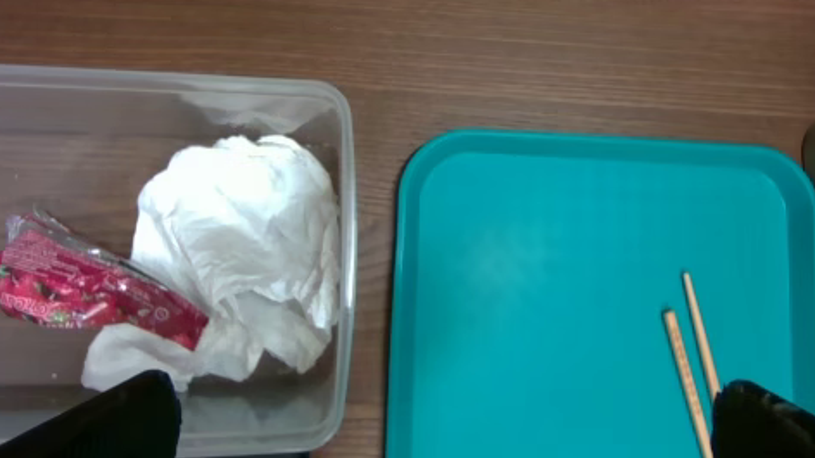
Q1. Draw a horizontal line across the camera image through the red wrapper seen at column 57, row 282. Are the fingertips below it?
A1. Yes.

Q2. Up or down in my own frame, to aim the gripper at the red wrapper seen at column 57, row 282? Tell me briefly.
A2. Move the gripper down.

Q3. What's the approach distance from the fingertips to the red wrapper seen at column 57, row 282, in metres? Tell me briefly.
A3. Estimated 0.199 m.

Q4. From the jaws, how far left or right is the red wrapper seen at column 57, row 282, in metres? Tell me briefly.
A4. My estimate is 0.228 m to the left.

